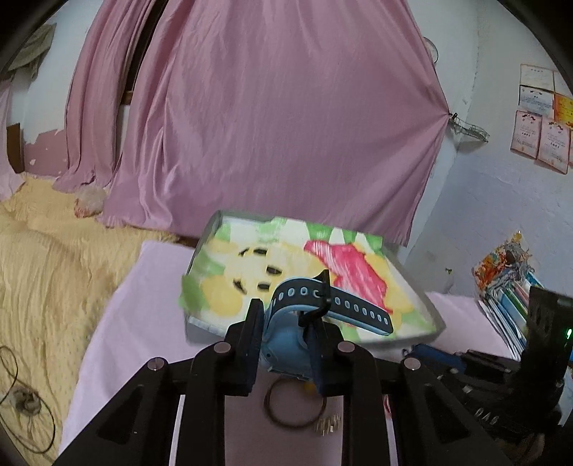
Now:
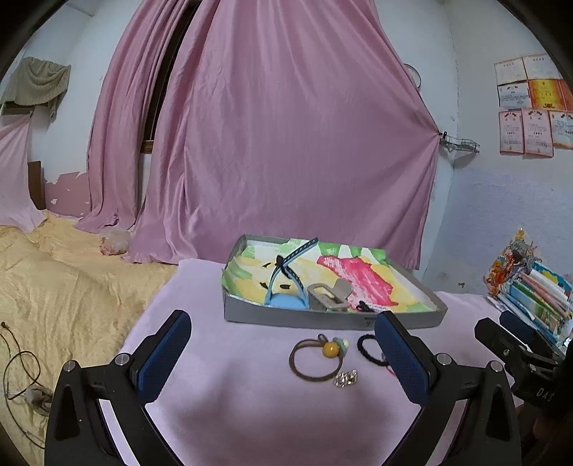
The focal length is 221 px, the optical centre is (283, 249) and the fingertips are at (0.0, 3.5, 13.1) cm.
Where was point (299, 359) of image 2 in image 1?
[275, 401]
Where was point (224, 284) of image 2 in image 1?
[182, 304]
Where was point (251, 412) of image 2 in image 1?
out of view
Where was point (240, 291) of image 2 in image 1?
[207, 300]
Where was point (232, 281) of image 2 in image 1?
[198, 285]
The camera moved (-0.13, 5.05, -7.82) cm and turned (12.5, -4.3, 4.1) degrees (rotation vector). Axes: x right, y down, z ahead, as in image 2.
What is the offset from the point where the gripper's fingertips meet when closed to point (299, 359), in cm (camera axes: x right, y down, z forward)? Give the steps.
Match in image 1: (275, 401)
Lens distortion: too large to triangulate
Depth ≈ 20.7 cm
Right of the camera ≈ 1.6 cm
Down from the camera ≈ 11.2 cm
Offset = (right, down, depth) − fingertips = (1.6, 11.2, 20.7) − (0.0, 3.5, 13.1) = (1.6, 7.7, 7.6) cm
Between the fingers? no
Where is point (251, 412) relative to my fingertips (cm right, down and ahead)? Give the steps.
Match in image 1: out of view, so can't triangulate
Depth ≈ 14.0 cm
Right of the camera ≈ -2.5 cm
Down from the camera ≈ 12.9 cm
Offset = (right, down, depth) − fingertips = (-2.5, 12.9, 14.0) − (0.0, 3.5, 13.1) = (-2.5, 9.4, 0.9) cm
Between the fingers? no
